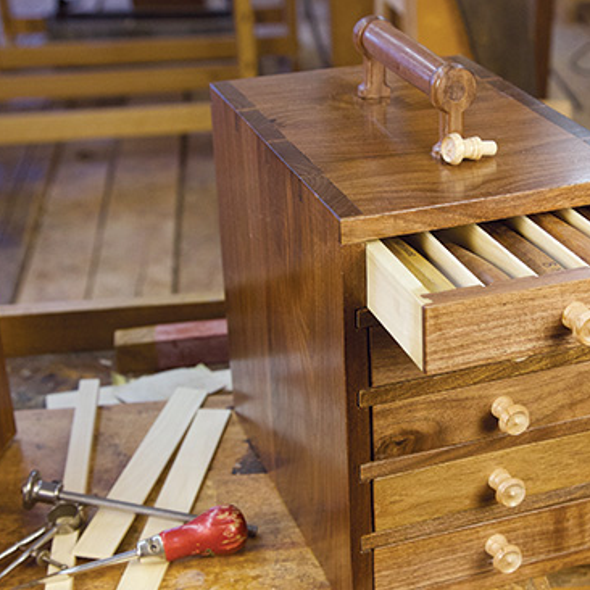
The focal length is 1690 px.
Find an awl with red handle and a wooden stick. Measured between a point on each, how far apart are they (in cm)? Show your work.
Awl with red handle: at (178, 542), depth: about 115.9 cm
Wooden stick: at (74, 484), depth: about 125.9 cm
Gap across the image: about 9.5 cm
Depth gap = 125.9 - 115.9 = 10.0 cm
Distance = sqrt(gap across the image^2 + depth gap^2) = sqrt(9.5^2 + 10.0^2) = 13.8 cm
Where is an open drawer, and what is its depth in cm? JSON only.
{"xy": [534, 284], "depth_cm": 96.6}
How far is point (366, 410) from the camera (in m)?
1.051
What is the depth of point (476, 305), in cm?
94.9
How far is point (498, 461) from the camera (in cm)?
110.6
